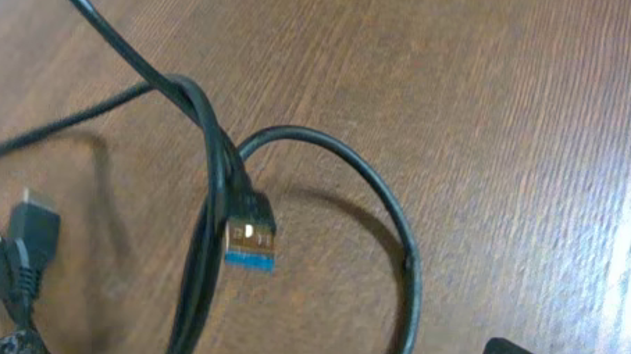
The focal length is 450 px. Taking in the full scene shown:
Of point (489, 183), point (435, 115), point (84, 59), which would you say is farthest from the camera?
point (84, 59)

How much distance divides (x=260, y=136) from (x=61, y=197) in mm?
106

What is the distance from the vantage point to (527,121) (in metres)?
0.23

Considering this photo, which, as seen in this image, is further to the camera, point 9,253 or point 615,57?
point 615,57

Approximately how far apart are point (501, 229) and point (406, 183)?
45 millimetres

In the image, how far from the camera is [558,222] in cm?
20.4

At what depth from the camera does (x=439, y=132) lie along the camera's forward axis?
229mm

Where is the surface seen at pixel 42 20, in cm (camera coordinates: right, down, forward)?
(-18.1, -10.4, 28.6)

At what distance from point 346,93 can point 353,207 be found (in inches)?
2.65

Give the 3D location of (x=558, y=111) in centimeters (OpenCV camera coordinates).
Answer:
(11.7, -3.2, 23.4)

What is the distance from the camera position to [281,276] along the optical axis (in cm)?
19.4

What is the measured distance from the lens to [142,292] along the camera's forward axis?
7.55 inches

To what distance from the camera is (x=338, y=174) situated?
0.22 metres

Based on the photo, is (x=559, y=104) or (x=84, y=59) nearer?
(x=559, y=104)

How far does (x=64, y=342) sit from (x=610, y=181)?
0.25 meters

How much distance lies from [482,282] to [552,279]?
2.7 centimetres

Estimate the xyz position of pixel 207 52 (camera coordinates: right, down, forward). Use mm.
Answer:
(-64, -73, 264)

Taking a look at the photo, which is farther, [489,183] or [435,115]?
[435,115]

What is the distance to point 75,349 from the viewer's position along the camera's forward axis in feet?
0.59

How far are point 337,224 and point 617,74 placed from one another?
16.4 cm

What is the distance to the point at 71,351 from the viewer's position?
7.05 inches

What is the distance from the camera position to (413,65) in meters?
0.25

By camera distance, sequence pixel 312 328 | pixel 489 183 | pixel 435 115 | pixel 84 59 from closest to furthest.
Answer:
1. pixel 312 328
2. pixel 489 183
3. pixel 435 115
4. pixel 84 59
